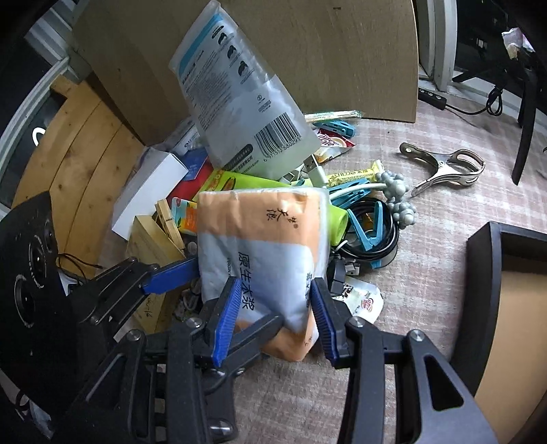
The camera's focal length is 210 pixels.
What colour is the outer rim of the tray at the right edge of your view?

Black

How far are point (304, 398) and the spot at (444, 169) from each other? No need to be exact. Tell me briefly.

It comes to 25 cm.

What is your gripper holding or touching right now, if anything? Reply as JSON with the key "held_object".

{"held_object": "orange and white plastic package"}

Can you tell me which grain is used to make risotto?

Rice

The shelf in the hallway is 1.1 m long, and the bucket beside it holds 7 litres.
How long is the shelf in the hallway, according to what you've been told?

1.1 m

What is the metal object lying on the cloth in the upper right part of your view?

A pair of scissors

